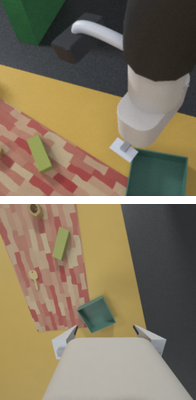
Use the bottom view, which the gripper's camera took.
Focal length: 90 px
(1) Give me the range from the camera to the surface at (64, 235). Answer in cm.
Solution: 21.0
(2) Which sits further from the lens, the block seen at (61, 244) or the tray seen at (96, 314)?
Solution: tray
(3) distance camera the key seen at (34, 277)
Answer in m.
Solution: 0.252
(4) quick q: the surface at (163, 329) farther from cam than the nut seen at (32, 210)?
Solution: yes
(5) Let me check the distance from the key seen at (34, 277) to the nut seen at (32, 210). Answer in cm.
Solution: 15.6
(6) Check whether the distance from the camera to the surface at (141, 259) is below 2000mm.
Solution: yes
